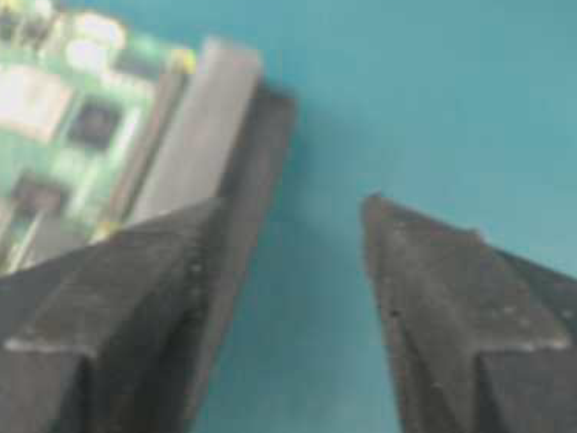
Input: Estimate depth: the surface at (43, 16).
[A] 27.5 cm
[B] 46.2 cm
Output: A
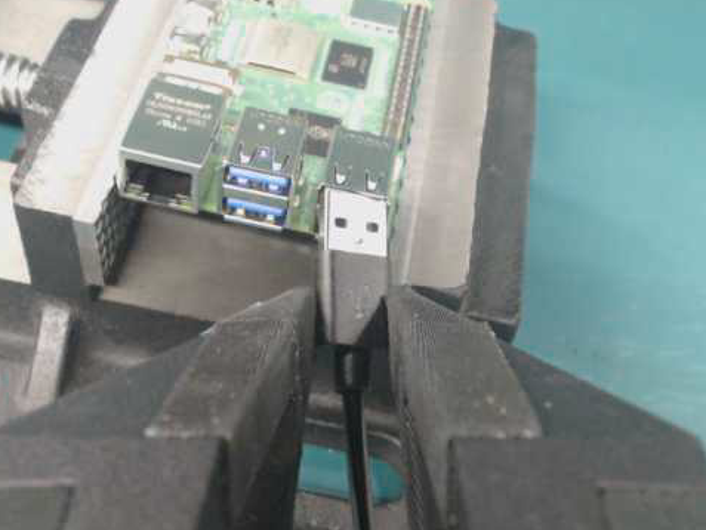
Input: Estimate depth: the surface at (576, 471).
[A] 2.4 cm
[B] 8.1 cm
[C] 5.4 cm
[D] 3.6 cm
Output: B
